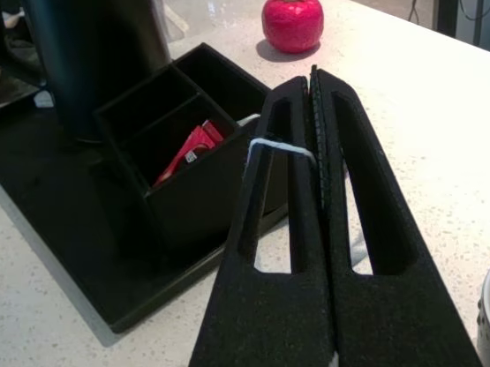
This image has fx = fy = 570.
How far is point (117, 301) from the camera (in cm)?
40.8
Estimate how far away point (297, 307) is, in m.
0.074
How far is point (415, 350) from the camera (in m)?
0.070
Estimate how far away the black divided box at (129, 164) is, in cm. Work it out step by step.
Physical size ≈ 22.7 cm
Edge pixels: (37, 234), (249, 75)
Apparent size = √((249 − 37)² + (234 − 75)²) = 265 px
Distance from the camera = focal length × physical size ÷ apparent size = 570 × 22.7 ÷ 265 = 48.8 cm
